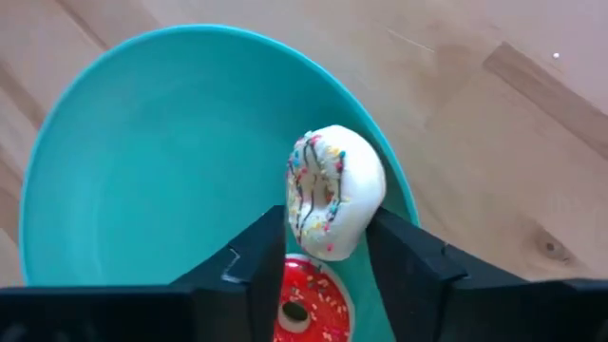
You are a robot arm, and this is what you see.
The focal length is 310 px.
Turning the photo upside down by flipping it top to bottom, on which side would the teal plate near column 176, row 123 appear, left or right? left
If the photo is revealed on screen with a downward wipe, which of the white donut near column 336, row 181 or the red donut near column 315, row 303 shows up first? the white donut
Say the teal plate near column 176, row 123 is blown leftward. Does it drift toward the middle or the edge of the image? the edge
